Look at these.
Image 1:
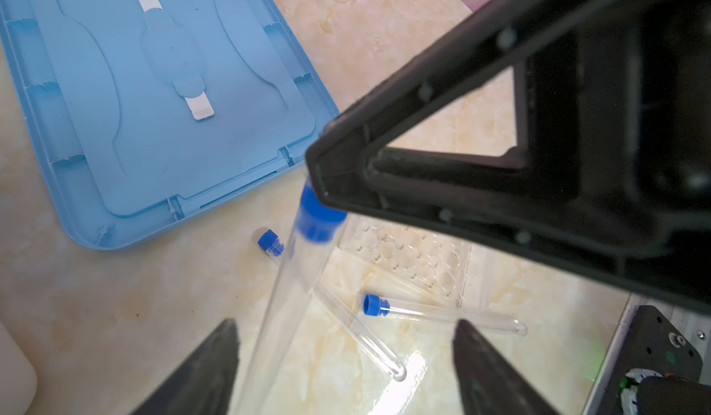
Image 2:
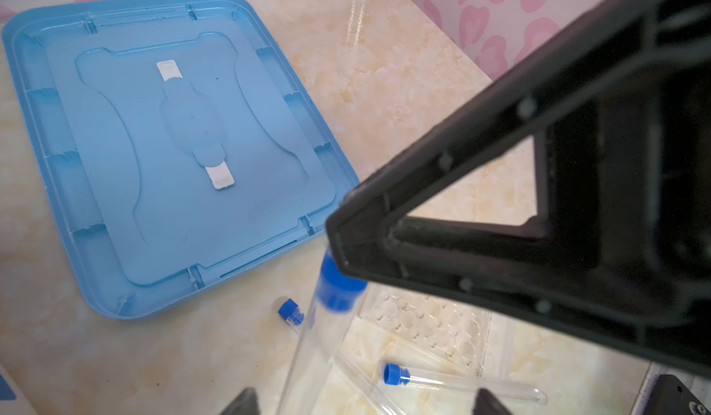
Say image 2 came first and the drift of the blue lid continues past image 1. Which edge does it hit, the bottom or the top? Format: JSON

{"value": "the top"}

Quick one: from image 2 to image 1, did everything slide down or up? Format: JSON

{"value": "up"}

